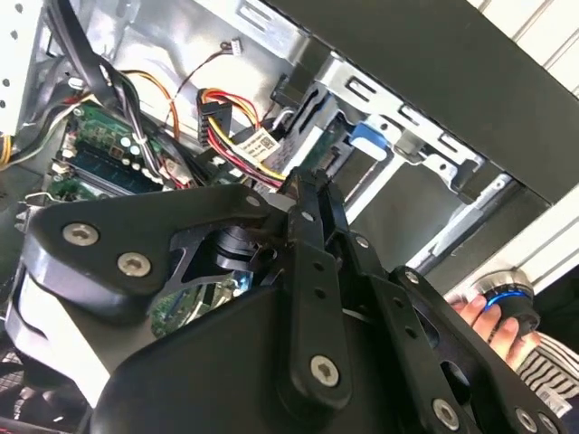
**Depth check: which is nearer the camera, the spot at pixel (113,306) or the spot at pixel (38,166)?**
The nearer one is the spot at pixel (113,306).

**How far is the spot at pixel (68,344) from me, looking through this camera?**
Close to 66 millimetres.

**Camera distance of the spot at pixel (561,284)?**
The spot at pixel (561,284) sits about 646 millimetres away.

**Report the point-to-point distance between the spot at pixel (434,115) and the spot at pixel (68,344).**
137 millimetres

